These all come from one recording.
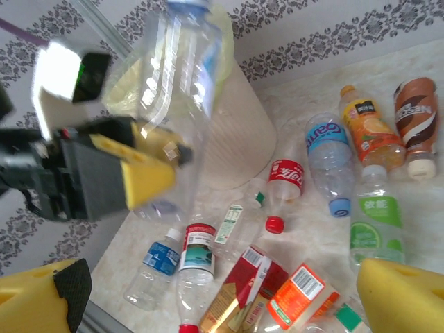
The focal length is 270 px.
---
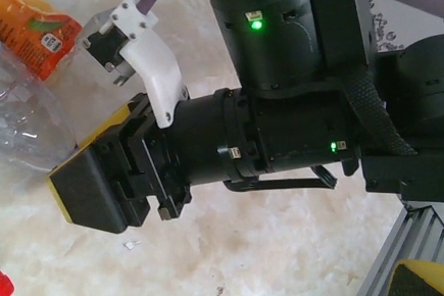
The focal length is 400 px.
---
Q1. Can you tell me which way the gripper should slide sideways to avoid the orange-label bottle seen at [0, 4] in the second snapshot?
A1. Right.

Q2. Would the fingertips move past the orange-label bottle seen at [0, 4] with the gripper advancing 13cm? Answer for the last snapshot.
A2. No.

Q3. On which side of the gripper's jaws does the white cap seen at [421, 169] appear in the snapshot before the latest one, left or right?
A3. Right.

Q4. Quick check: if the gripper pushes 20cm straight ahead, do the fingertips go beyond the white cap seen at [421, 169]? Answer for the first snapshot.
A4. No.

